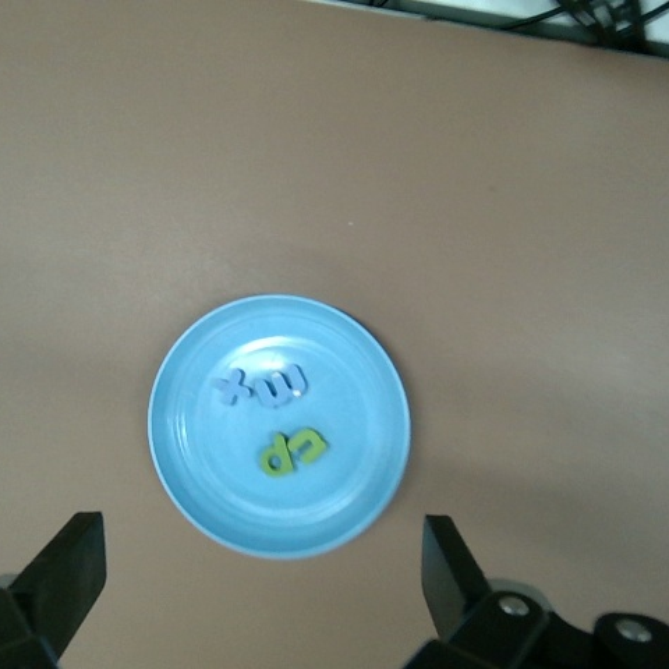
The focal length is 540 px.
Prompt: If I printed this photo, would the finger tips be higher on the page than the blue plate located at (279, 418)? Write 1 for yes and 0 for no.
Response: 0

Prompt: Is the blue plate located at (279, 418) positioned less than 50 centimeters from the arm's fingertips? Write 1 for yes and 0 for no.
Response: 1

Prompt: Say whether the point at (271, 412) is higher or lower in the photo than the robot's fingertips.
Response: higher

